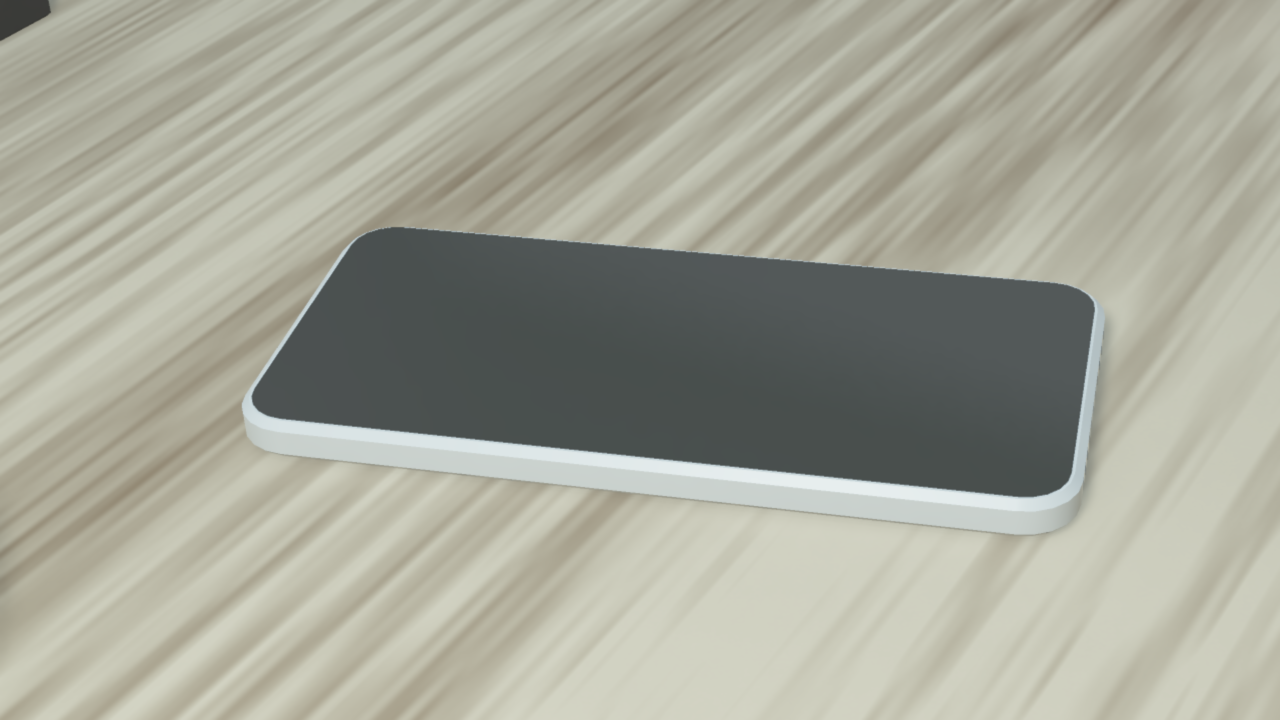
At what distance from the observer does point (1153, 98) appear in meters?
0.533

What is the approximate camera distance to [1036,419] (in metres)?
0.412

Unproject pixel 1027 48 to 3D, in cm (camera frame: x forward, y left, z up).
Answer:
(55.8, -9.5, 7.6)

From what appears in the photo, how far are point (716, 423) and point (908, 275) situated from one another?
0.063 metres

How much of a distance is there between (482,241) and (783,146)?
0.084 meters

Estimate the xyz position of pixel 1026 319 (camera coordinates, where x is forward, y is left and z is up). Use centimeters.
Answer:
(44.0, -7.4, 0.8)

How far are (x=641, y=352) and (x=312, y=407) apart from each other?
0.063 metres

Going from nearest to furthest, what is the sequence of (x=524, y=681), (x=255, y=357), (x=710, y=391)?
(x=524, y=681) → (x=710, y=391) → (x=255, y=357)

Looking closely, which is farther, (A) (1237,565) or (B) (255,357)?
(B) (255,357)

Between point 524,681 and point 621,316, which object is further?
point 621,316

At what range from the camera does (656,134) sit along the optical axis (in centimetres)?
52.8

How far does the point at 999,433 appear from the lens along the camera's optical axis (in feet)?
1.341

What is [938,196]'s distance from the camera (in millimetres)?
498

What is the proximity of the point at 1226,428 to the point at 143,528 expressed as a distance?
19.8cm

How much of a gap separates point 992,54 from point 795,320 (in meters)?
0.142

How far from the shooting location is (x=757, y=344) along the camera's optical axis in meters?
0.437

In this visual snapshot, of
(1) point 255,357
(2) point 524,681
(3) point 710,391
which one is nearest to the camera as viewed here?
(2) point 524,681

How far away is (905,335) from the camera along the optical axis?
0.437 m

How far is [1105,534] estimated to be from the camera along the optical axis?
396 millimetres

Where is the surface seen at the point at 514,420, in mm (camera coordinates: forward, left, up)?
(419, 23, -11)

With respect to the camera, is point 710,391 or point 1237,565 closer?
point 1237,565

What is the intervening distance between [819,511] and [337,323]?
0.354 ft

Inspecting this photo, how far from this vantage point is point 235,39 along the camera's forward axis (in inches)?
22.91
